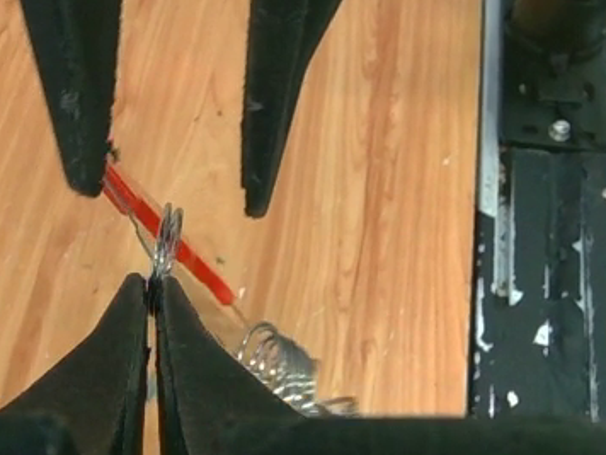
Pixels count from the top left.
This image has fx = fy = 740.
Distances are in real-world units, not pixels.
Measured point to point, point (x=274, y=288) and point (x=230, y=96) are 15 cm apart.
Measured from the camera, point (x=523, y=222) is 50 cm away.
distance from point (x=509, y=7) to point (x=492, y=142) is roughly 11 cm
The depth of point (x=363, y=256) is 49 cm.
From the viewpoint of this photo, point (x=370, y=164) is 51 cm away.
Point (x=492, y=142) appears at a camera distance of 53 cm.
